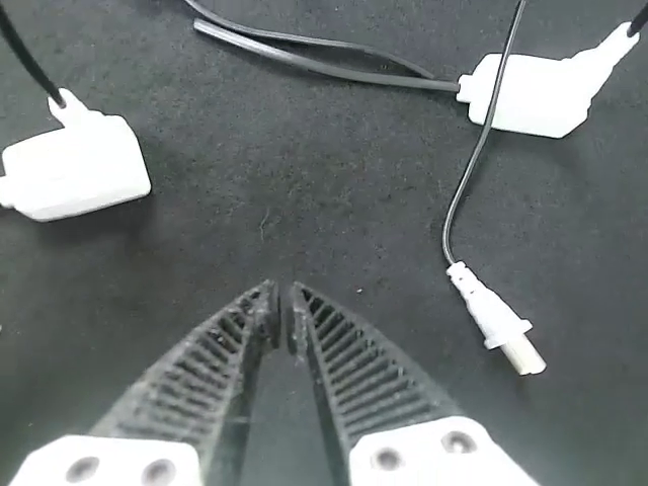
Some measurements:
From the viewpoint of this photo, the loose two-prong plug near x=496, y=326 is 0.190 m away.
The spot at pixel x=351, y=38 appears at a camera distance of 0.227 m.
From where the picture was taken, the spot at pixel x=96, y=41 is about 0.214 m away.
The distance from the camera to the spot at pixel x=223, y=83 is 0.216 m.
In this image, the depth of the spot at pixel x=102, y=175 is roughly 0.181 m.
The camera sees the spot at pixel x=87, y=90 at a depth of 0.209 m.
